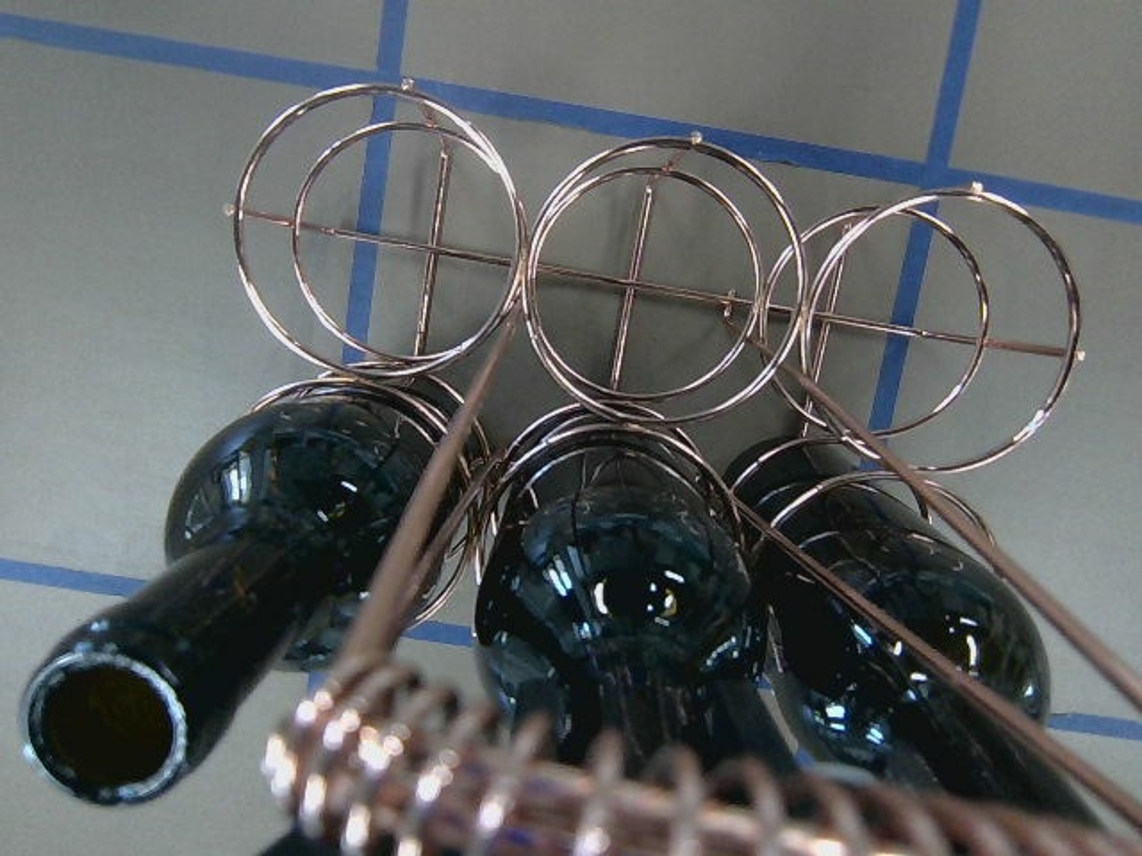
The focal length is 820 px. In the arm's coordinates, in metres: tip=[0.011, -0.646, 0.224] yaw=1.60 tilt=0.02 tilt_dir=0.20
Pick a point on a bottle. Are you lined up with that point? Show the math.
Bottle: at (862, 705)
Spot straight below the gripper: (600, 499)
Error right in the picture ≈ 0.062 m
Error up in the picture ≈ -0.022 m
Picture right, in the arm's axes = (cos(yaw), sin(yaw)) = (cos(1.60), sin(1.60)) = (-0.029, 1.000)
Picture up, in the arm's axes = (-sin(yaw), cos(yaw)) = (-1.000, -0.029)
Move = error right * picture right + error up * picture up = 0.062 * (-0.029, 1.000) + (-0.022) * (-1.000, -0.029) = (0.020, 0.063) m
New position = tip + move = (0.011, -0.646) + (0.020, 0.063) = (0.031, -0.583) m
Distance to move = sqrt(0.020^2 + 0.063^2) = 0.066 m
Lined up (within 0.02 m)? 0.066 >= 0.02, so no
